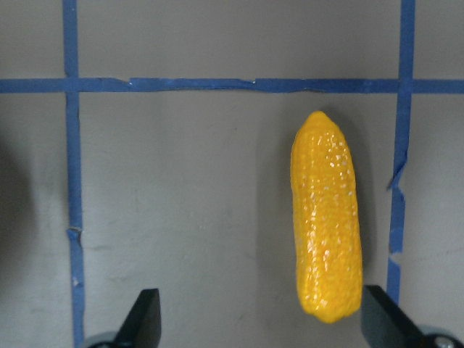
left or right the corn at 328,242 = right
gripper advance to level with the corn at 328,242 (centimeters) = 4.7
